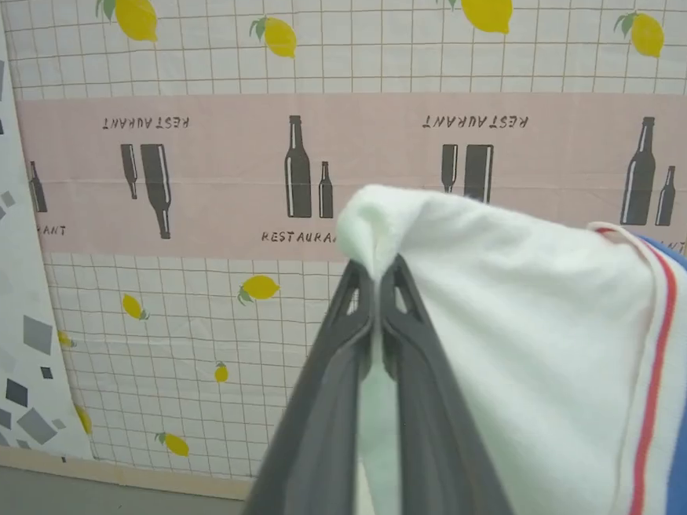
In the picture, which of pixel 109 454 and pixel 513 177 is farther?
pixel 109 454

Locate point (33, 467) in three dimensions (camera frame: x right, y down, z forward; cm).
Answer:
(-80.4, 54.6, 101.0)

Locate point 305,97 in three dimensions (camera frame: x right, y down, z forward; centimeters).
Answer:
(-6.5, -27.4, 63.9)

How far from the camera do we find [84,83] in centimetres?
68.0

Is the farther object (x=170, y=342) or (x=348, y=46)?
(x=170, y=342)

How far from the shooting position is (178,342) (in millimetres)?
818

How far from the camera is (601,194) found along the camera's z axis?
0.63 meters

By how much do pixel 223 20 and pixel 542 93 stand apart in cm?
54.4

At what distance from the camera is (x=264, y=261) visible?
73.3 cm

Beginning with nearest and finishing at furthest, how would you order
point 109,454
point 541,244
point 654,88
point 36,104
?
point 541,244 → point 654,88 → point 36,104 → point 109,454

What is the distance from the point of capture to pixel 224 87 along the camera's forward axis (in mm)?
651

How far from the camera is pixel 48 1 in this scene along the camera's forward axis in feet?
2.12

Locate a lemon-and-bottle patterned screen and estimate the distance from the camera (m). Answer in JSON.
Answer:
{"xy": [362, 126], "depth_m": 0.640}

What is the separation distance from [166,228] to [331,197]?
0.33 meters

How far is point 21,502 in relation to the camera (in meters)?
0.94

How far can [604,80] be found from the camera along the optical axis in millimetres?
580

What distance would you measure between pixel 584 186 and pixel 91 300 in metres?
0.98

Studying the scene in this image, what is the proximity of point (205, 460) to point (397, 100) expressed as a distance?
0.89 meters
